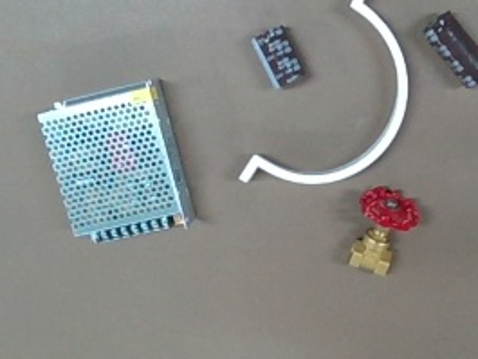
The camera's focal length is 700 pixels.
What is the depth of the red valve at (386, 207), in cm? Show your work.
Real span ≈ 5.2 cm
Endpoints: (361, 199), (419, 218)
Span in pixels = √((419 - 361)² + (218 - 199)²) = 61 px
Distance from the camera = focal length · real span / span in pixels = 700 · 5.2 / 61 = 59.7 cm
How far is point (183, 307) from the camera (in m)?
0.648
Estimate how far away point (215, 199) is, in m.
0.628
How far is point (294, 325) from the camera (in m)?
0.646
